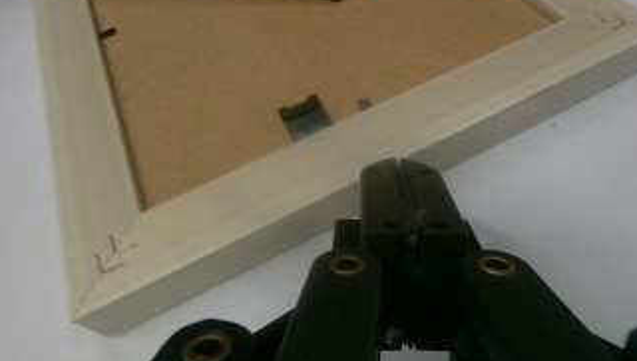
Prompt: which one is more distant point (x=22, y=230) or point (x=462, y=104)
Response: Point (x=22, y=230).

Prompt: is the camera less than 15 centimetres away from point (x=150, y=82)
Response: Nope.

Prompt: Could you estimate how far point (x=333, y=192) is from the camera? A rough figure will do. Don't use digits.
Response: Eleven centimetres.

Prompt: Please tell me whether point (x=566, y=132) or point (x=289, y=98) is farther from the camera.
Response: Point (x=289, y=98).

